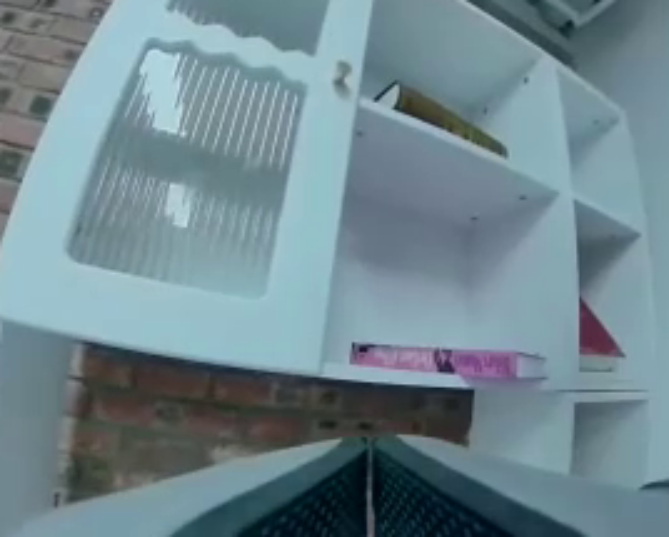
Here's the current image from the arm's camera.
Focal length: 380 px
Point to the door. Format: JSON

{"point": [193, 156]}

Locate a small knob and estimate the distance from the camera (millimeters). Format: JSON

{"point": [343, 76], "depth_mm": 409}

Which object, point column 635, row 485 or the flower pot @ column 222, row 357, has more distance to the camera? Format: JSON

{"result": null}

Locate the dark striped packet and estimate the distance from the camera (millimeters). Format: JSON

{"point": null, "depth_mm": null}

